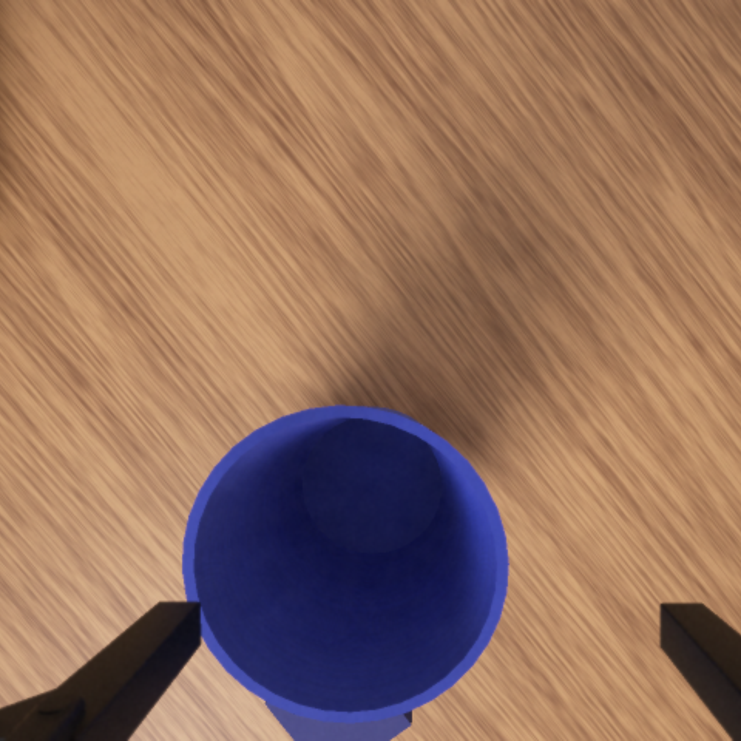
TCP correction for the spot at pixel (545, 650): right: 0.05m and down: 0.06m
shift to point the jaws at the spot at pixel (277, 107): left: 0.05m and up: 0.15m
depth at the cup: 0.24m
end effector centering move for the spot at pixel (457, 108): right: 0.01m and up: 0.15m
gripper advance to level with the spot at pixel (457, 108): 0.10m
